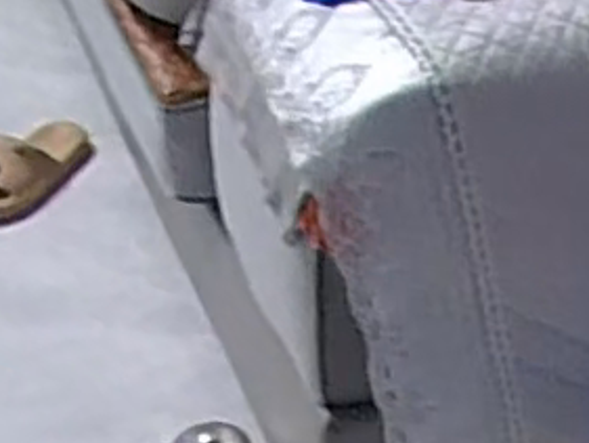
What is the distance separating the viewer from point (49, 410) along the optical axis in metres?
1.41

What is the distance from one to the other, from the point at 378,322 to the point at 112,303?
2.100 ft

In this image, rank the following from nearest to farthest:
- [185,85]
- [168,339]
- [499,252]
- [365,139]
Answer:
1. [365,139]
2. [499,252]
3. [185,85]
4. [168,339]

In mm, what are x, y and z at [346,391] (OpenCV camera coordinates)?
(43, 139, 1020)

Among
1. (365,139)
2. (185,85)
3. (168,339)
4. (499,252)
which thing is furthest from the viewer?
(168,339)

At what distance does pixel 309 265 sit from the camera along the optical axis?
950 millimetres

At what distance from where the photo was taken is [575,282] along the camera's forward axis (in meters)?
1.03

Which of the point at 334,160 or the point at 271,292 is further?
the point at 271,292

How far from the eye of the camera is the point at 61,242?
1.63 meters

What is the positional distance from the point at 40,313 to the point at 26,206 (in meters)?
0.22

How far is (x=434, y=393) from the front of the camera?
1.03 m

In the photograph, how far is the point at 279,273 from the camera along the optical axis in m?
0.99

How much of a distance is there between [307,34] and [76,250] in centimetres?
74.1

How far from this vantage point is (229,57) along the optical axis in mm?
1053

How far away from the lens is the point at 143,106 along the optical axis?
1240 millimetres

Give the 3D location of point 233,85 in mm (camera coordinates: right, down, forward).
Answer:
(-49, -111, 1048)

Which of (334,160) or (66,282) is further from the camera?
(66,282)

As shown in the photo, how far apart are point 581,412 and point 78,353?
62.8 centimetres

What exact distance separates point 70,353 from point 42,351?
32mm

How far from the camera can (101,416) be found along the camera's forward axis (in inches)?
55.87

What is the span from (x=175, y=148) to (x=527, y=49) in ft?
1.37

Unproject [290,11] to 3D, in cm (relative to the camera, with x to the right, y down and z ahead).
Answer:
(-0.2, -16.0, 97.9)

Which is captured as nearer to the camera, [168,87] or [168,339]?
[168,87]
